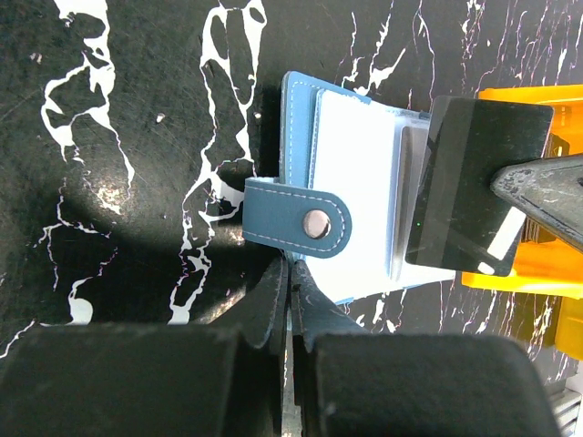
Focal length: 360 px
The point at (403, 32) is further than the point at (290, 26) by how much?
Around 4.7 centimetres.

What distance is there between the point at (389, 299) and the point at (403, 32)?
Around 15.4 centimetres.

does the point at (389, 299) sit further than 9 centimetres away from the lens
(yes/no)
Yes.

